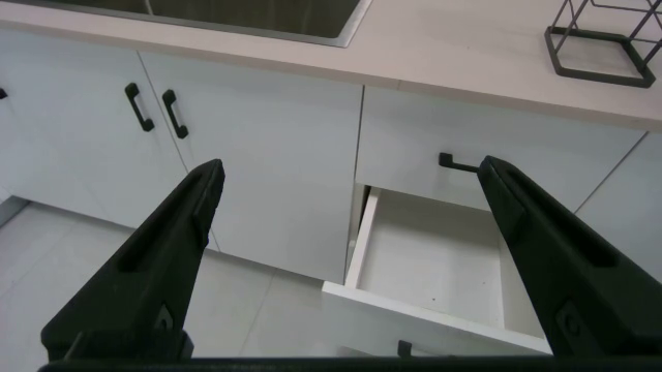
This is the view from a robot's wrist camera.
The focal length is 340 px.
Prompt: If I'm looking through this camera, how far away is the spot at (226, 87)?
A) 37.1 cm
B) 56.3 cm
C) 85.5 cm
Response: B

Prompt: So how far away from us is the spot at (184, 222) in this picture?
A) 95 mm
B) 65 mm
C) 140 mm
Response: A

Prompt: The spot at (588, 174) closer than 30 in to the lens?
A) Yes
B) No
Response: A

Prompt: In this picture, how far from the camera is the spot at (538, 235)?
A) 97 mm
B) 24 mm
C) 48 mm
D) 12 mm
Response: A

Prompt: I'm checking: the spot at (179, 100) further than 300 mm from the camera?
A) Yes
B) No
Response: A

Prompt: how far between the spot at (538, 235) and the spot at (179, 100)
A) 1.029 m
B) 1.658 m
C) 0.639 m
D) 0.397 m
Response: C

